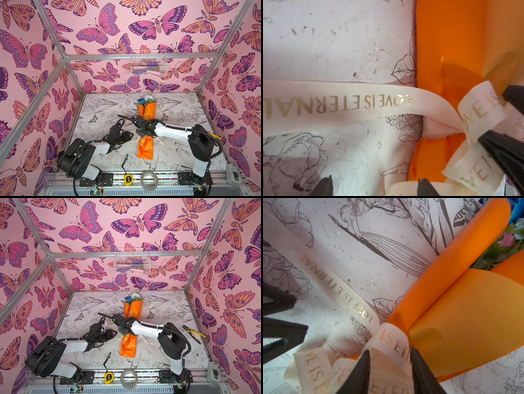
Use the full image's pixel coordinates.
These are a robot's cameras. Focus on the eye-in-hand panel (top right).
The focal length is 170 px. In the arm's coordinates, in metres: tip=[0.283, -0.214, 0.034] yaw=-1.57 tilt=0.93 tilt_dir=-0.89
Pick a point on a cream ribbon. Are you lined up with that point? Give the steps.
Cream ribbon: at (324, 103)
Going straight down, the gripper lands at: (343, 176)
Error right in the picture: about -0.015 m
Error up in the picture: about 0.043 m
Picture right, in the arm's axes = (cos(yaw), sin(yaw)) = (cos(-1.57), sin(-1.57)) = (0.001, -1.000)
Picture up, in the arm's axes = (-sin(yaw), cos(yaw)) = (1.000, 0.001)
Move = error right * picture right + error up * picture up = -0.015 * (0.001, -1.000) + 0.043 * (1.000, 0.001) = (0.043, 0.015) m
Goal = tip + move = (0.283, -0.214) + (0.043, 0.015) = (0.326, -0.199) m
Distance to move = sqrt(0.043^2 + 0.015^2) = 0.046 m
Lined up (within 0.02 m)? 0.046 >= 0.02, so no
